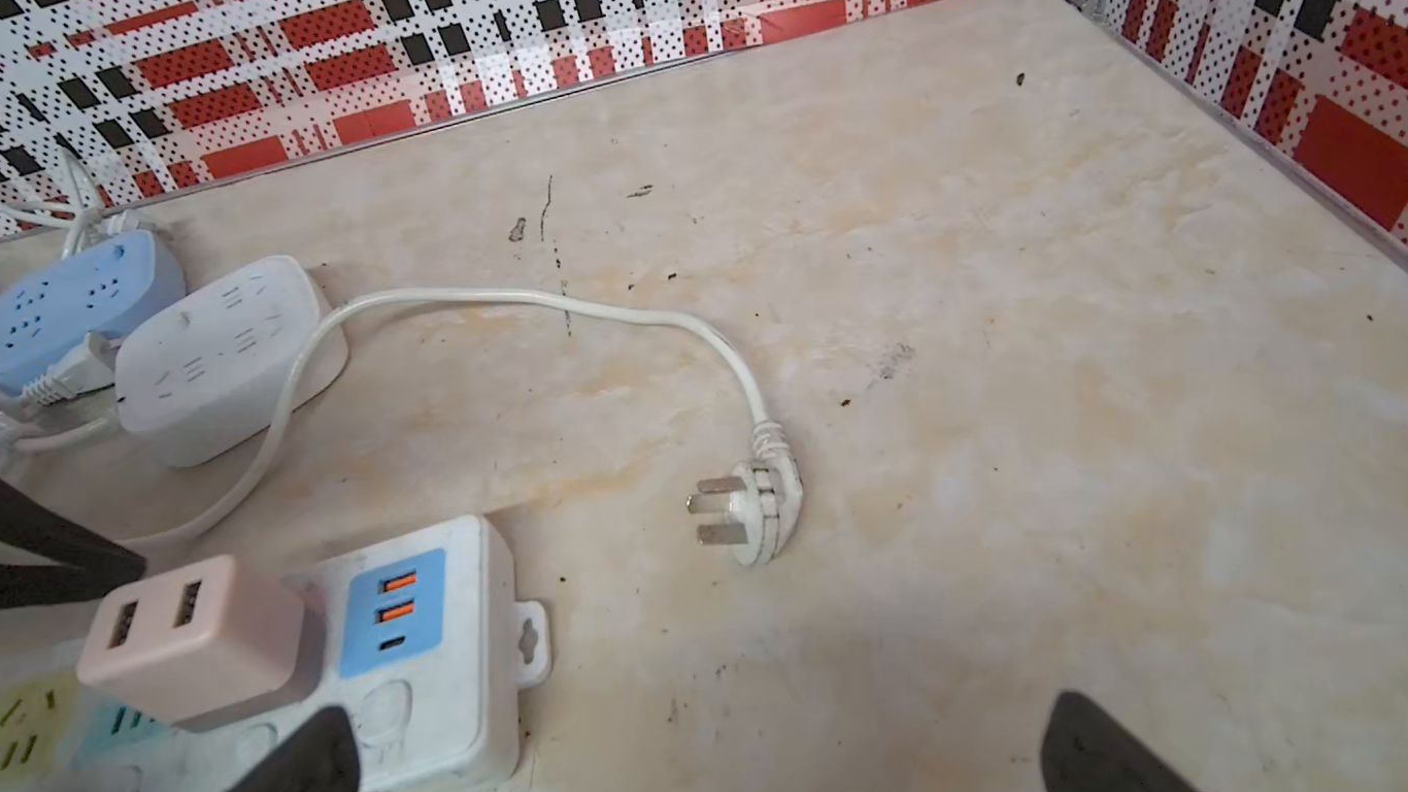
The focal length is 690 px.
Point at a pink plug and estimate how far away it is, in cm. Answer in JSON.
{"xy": [194, 634], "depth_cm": 18.0}
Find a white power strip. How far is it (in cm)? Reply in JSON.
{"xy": [208, 359], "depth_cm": 33.5}
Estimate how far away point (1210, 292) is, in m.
0.28
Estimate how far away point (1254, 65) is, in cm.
40.4
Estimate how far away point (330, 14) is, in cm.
52.5
